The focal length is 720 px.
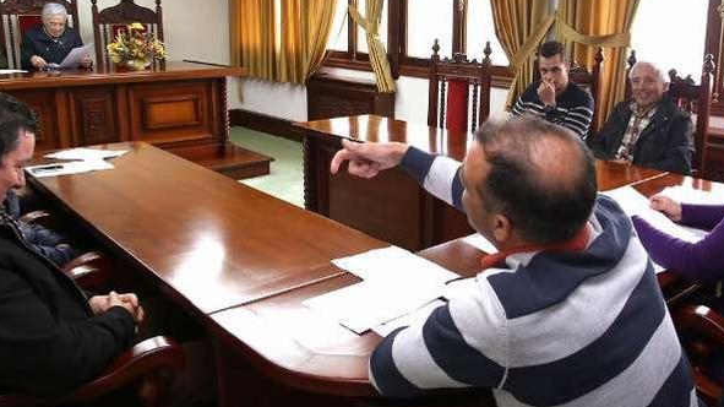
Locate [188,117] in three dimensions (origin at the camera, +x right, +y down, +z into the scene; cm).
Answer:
(-132, -66, 547)

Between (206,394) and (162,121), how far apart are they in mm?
3956

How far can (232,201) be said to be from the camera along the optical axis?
7.49 ft

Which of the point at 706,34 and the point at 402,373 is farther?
the point at 706,34

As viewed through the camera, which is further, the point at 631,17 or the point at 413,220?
the point at 631,17

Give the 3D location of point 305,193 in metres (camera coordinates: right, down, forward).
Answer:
(-0.31, -0.06, 3.90)

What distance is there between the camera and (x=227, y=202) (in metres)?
2.27

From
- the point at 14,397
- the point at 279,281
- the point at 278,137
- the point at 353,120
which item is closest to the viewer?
the point at 14,397

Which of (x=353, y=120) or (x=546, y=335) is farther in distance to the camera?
(x=353, y=120)

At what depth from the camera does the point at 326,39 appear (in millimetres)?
6690

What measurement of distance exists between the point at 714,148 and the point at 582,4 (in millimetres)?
1219

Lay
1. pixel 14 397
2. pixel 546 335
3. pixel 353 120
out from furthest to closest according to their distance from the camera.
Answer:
1. pixel 353 120
2. pixel 14 397
3. pixel 546 335

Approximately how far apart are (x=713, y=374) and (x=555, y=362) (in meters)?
0.94

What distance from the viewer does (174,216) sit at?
84.3 inches

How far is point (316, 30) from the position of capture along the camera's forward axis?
6698 mm

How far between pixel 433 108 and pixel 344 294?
259cm

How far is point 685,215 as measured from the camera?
82.0 inches

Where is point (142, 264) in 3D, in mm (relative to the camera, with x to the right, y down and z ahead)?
(-535, 148, 1752)

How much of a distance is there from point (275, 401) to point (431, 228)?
156 centimetres

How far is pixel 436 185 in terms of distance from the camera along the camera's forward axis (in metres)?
1.80

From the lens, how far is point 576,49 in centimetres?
465

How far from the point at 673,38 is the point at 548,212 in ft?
12.9

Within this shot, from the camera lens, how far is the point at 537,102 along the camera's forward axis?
3707mm
